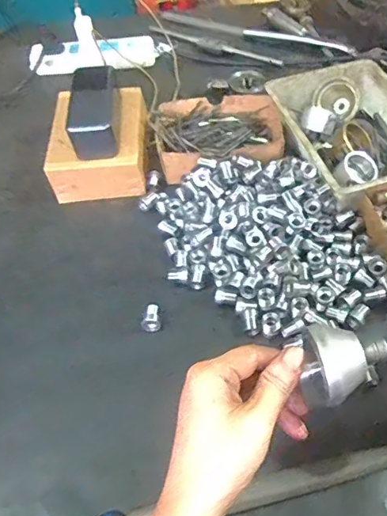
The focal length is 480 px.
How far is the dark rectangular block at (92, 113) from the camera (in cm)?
63.0
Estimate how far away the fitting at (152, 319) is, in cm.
52.3
